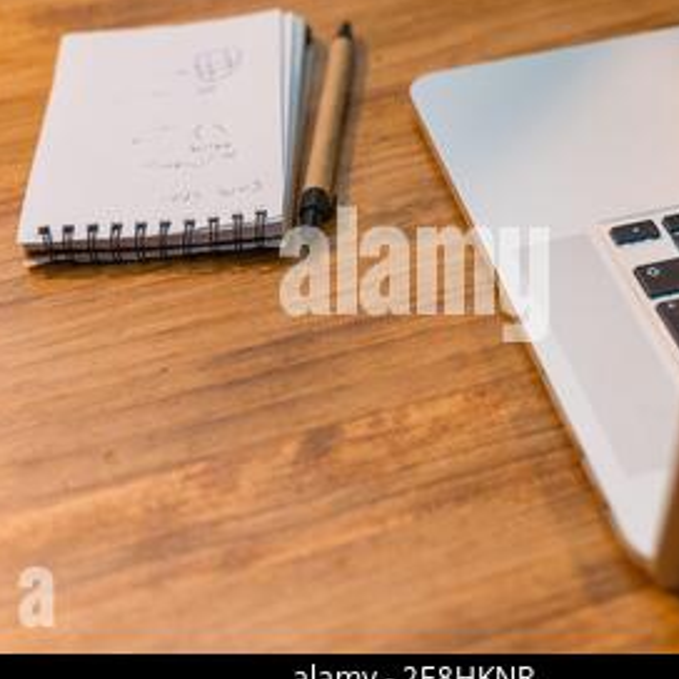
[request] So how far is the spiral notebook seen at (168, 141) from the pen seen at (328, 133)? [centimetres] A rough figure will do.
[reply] 7 cm or so.
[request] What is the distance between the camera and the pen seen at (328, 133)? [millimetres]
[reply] 787 mm, roughly.
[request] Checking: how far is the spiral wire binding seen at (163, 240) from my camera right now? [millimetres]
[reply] Depth: 740 mm.
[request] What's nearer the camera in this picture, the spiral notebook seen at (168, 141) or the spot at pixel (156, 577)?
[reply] The closer one is the spot at pixel (156, 577).
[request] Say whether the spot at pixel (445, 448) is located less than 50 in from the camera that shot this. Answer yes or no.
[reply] Yes
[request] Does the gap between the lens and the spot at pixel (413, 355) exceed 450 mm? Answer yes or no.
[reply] Yes
